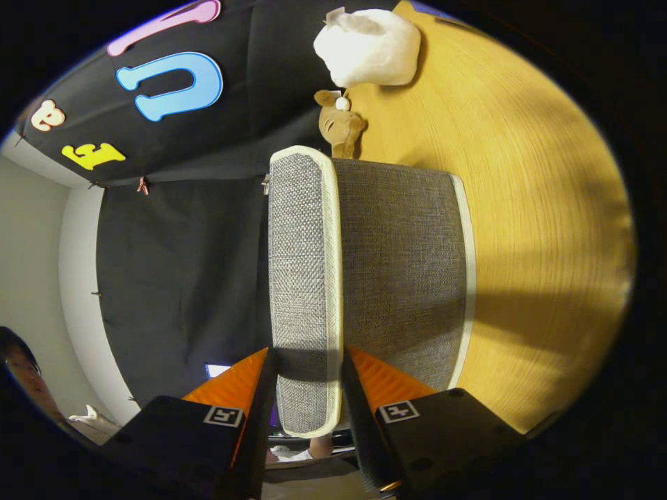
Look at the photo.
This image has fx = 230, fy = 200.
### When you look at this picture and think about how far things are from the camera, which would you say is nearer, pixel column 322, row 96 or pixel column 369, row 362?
Pixel column 369, row 362

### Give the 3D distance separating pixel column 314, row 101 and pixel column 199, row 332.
About 126.2 centimetres

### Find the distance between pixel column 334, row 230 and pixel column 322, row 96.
About 52.9 centimetres

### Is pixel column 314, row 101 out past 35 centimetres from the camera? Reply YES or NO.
YES

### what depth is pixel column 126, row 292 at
About 90.3 centimetres

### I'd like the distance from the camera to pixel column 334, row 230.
About 11.7 centimetres

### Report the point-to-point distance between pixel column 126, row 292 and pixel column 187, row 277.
About 50.1 centimetres

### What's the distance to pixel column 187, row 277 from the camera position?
About 96.1 centimetres

